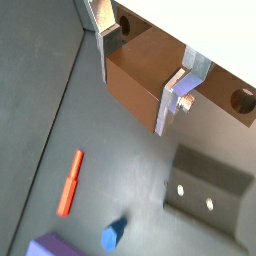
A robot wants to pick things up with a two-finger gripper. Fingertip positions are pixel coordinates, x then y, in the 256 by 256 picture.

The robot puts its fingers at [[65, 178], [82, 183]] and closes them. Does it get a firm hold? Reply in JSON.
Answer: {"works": true}

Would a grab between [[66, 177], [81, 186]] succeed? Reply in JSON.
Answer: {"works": true}

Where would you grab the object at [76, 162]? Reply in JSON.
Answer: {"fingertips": [[62, 179], [84, 186]]}

